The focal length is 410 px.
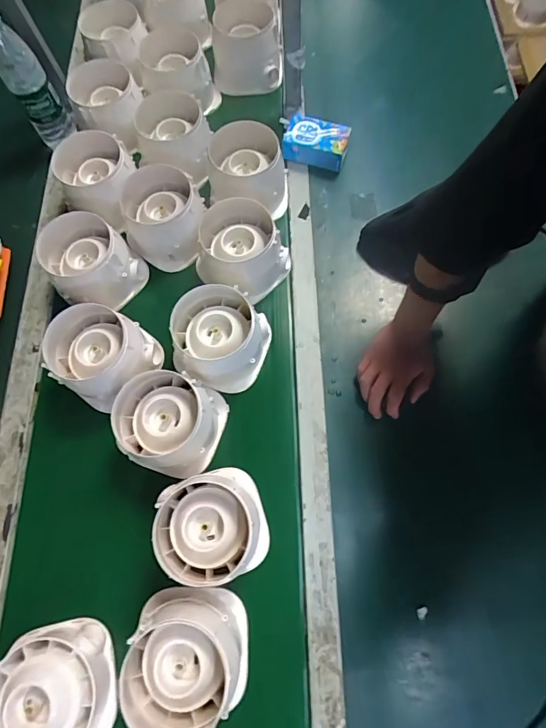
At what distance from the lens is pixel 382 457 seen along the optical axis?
1.926 ft

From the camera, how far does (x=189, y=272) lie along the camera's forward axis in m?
0.69

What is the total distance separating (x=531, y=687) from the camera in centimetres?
47.7

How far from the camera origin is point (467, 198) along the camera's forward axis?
0.41 metres

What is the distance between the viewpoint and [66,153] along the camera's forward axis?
2.239 ft

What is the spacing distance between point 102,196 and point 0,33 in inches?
10.06

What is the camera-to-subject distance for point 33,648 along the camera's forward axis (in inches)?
19.32

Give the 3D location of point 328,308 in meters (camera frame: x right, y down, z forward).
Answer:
(0.086, -0.087, 0.638)

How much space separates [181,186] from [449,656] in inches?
30.69

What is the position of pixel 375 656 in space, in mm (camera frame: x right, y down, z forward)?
(127, 364, 512)

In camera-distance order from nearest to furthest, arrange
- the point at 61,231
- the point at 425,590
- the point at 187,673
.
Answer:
1. the point at 187,673
2. the point at 425,590
3. the point at 61,231

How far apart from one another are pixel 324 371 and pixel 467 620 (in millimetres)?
367

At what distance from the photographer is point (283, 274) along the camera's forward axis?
0.67 metres

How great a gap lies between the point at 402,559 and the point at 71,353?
535mm

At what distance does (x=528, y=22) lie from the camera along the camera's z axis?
136.8 centimetres

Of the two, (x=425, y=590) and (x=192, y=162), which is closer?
(x=425, y=590)

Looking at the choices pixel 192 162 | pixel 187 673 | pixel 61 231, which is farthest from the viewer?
pixel 192 162

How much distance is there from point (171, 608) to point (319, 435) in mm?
283

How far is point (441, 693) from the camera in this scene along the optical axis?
19.22 inches

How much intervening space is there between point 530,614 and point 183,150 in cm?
82.6

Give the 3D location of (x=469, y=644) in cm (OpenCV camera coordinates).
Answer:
(24.2, 34.5, 50.7)

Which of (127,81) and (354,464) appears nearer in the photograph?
(354,464)

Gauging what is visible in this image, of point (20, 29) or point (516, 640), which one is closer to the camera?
point (516, 640)
